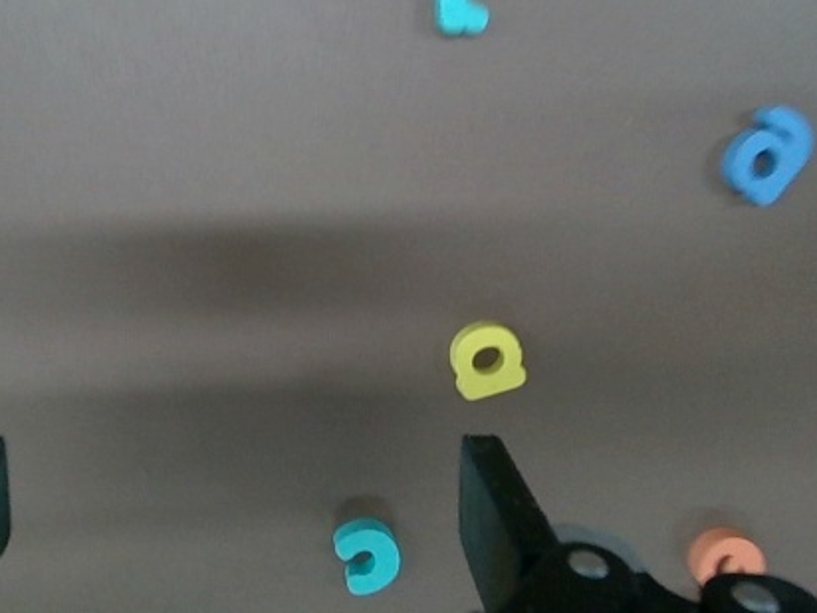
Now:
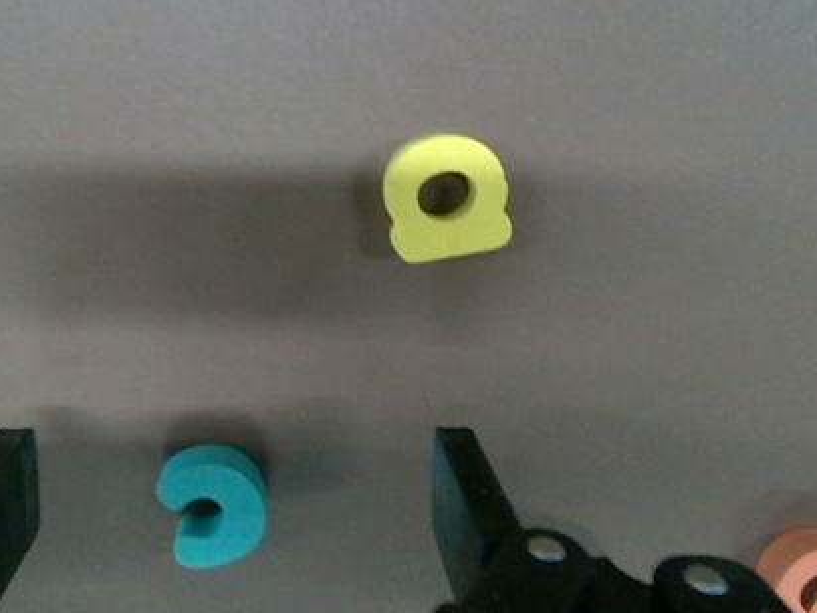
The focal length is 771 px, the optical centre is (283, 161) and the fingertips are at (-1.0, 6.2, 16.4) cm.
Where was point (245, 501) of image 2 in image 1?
[388, 549]
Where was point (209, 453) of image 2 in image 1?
[362, 523]
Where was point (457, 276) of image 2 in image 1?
[496, 404]
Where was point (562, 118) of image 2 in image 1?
[548, 306]
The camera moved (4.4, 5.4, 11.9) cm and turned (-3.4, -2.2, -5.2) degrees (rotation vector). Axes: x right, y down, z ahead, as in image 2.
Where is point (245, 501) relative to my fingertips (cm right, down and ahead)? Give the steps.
Same point in image 1: (388, 549)
Lens distortion: small
Without the rotation = (388, 549) rotated by (3.4, 2.2, 5.2) degrees = (382, 504)
Shift in x = 382 - 245 = 137 px
Pixels from centre = 382 - 283 = 99 px
Depth = (focal length * move right - pixels from centre * move ahead) / shift = (771 * 4.4 - 99 * 11.9) / 137 = (3392.4 - 1178.1) / 137 = 2214.3 / 137 = 16.2 cm
Right of the camera = (x - centre x) * depth / focal length = (245 - 283) * 16.2 / 771 = -0.8 cm
Down from the camera = (y - centre y) * depth / focal length = (501 - 161) * 16.2 / 771 = 7.1 cm
Offset = (right, down, depth) - fingertips = (-0.8, 7.1, 16.2) - (-1.0, 6.2, 16.4) = (0.2, 0.9, -0.2) cm
If I closed now, would that point be between the fingertips? yes
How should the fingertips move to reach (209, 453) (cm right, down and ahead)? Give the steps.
Same point in image 1: (362, 523)
Lens distortion: small
Without the rotation = (362, 523) rotated by (3.4, 2.2, 5.2) degrees = (359, 477)
Shift in x = 359 - 209 = 150 px
Pixels from centre = 359 - 283 = 76 px
Depth = (focal length * move right - pixels from centre * move ahead) / shift = (771 * 4.4 - 76 * 11.9) / 150 = (3392.4 - 904.4) / 150 = 2488 / 150 = 16.6 cm
Right of the camera = (x - centre x) * depth / focal length = (209 - 283) * 16.6 / 771 = -1.6 cm
Down from the camera = (y - centre y) * depth / focal length = (453 - 161) * 16.6 / 771 = 6.3 cm
Offset = (right, down, depth) - fingertips = (-1.6, 6.3, 16.6) - (-1.0, 6.2, 16.4) = (-0.6, 0.1, 0.2) cm
If I closed now, would that point be between the fingertips? yes
